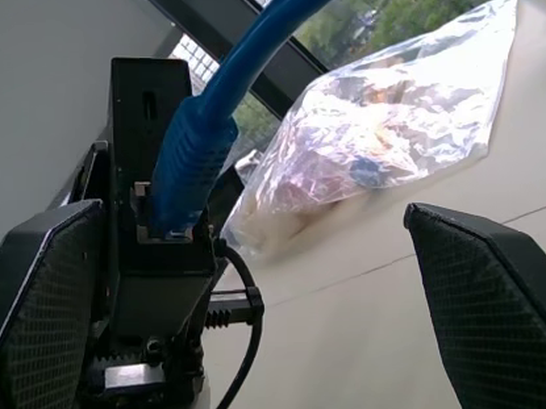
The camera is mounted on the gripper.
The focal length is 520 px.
How much distance separates the camera from point (x=25, y=232)? In centimetres, please. Roughly is fine. 7 centimeters
Checking: how far is point (x=429, y=45) from my camera right now? In centimetres, please. Roughly is fine. 58 centimeters
what is distance of point (x=428, y=42) to the camera
In centimetres, please. Roughly is fine. 58 centimeters
Looking at this photo, what's the depth of point (x=144, y=274)? In centimetres, please. Roughly is fine. 10 centimeters
